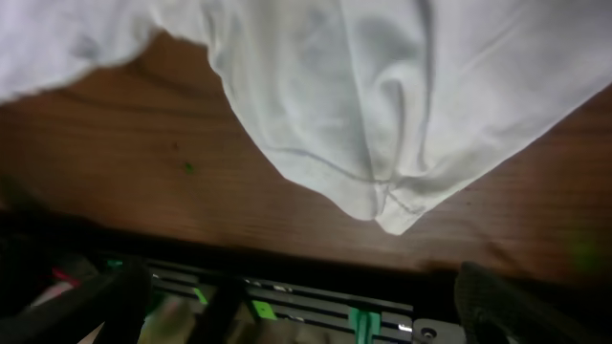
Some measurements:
Weighing point (120, 119) against point (475, 126) for camera distance, the nearer is point (475, 126).
From the lens, point (502, 166) is about 142 mm away.
Comparing point (579, 23) with point (394, 207), the object at greater depth is point (394, 207).
The estimated depth of point (502, 256) from the camera is 172 mm.
Point (608, 215) appears at a camera distance of 139 mm.
Going straight from point (475, 126) to point (394, 207) covers 57 mm.
